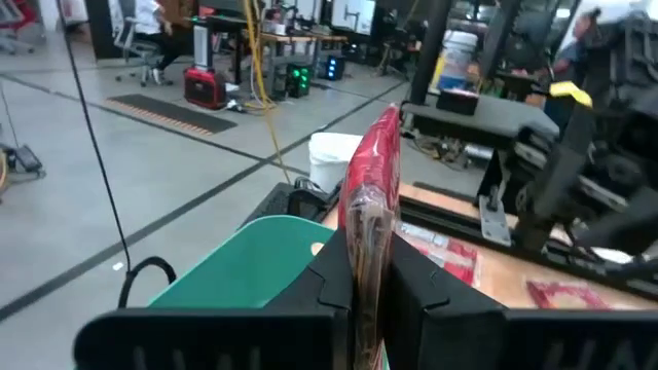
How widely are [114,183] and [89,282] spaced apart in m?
0.937

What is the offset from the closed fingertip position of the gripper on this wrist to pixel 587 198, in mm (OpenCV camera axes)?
(219, -10, 185)

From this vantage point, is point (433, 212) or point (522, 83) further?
point (522, 83)

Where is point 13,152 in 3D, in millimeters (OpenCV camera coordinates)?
(-2074, -235, 2152)

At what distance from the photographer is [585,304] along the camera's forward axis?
493mm

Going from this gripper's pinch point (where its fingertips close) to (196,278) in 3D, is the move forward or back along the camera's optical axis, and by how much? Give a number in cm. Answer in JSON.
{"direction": "forward", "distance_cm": 17.9}

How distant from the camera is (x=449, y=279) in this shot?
2.72 inches

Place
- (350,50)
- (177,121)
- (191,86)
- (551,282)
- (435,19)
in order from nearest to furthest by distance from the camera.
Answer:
1. (551,282)
2. (435,19)
3. (177,121)
4. (191,86)
5. (350,50)

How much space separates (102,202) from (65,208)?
17.5 cm

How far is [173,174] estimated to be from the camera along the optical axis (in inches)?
94.80

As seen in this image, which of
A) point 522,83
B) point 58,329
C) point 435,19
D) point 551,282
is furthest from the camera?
point 522,83

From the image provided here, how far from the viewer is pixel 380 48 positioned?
236.42 inches

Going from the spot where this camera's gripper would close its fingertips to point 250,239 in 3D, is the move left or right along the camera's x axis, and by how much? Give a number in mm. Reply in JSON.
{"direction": "left", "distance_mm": 98}

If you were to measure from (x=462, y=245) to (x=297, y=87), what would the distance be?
4557 mm

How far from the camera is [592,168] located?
0.293 m

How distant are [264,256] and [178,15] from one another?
4.654 m

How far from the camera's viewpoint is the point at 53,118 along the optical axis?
289.6 cm

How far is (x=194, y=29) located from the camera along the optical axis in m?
3.832

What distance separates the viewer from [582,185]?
0.295 metres

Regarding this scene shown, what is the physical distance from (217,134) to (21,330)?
2.251 meters

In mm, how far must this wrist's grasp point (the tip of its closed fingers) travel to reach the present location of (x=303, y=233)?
282

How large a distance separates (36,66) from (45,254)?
3.870 m

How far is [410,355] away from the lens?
6.6 cm

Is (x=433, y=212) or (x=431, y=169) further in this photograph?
(x=431, y=169)

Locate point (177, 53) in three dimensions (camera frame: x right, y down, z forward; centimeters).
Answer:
(-196.6, -171.7, 421.3)

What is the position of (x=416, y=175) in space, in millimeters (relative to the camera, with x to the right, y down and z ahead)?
(796, -126, 3113)

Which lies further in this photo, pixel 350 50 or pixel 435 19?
pixel 350 50
